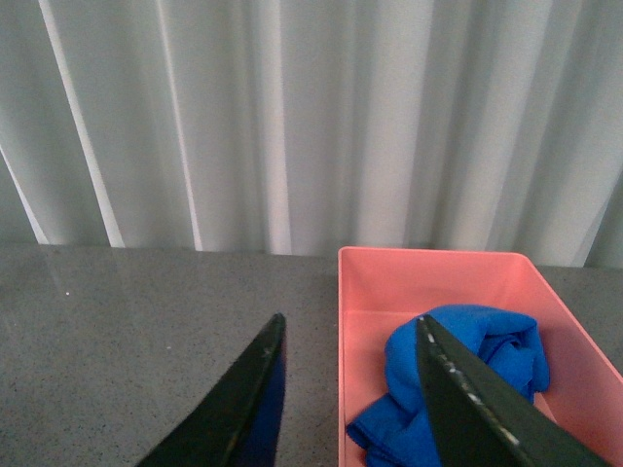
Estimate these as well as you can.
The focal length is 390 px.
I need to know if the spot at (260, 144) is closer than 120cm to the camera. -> Yes.
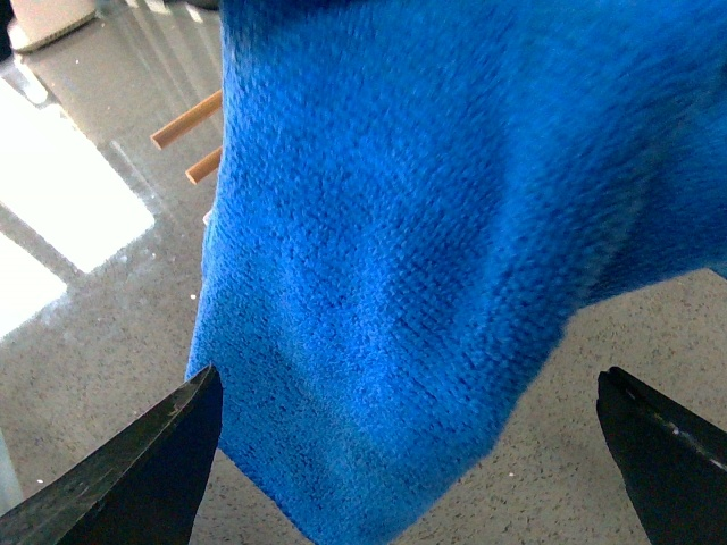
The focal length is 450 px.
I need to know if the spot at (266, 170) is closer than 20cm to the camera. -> Yes.
